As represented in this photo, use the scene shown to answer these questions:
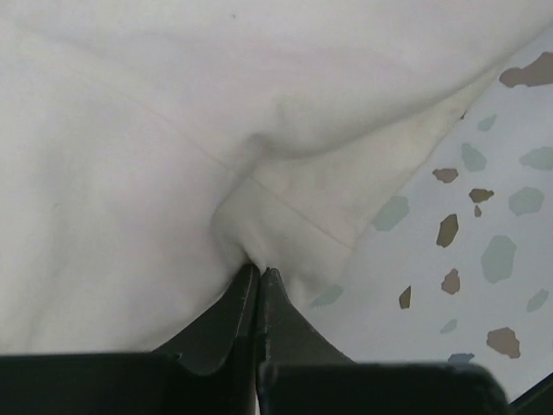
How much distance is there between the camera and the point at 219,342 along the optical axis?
0.261 ft

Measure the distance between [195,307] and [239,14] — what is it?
10.3 cm

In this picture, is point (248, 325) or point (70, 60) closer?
point (248, 325)

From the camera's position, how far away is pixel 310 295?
0.156 metres

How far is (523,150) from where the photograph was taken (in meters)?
0.154

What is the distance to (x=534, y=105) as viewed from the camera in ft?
0.494

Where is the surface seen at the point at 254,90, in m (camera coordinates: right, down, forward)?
(-0.007, -0.039, 0.133)

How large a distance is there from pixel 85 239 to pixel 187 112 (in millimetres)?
56

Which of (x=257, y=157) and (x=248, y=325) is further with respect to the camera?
(x=257, y=157)

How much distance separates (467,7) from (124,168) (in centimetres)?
12.8

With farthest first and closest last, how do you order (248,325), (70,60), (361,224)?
(361,224), (70,60), (248,325)

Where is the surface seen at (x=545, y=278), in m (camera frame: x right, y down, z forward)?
(0.116, 0.031, 0.169)

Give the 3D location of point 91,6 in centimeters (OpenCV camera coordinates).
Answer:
(-5.8, -6.3, 12.5)

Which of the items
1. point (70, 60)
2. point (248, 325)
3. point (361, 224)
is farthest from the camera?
point (361, 224)

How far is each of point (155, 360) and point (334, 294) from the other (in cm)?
12.9

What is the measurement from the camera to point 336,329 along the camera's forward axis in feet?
0.532

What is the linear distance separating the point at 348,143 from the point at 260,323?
78 mm

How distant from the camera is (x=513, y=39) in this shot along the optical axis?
0.452 ft

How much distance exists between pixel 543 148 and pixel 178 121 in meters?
0.140

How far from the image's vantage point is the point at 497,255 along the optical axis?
6.42 inches

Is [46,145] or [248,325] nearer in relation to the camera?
[248,325]

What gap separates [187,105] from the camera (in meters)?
0.133

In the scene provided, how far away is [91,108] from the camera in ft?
0.428
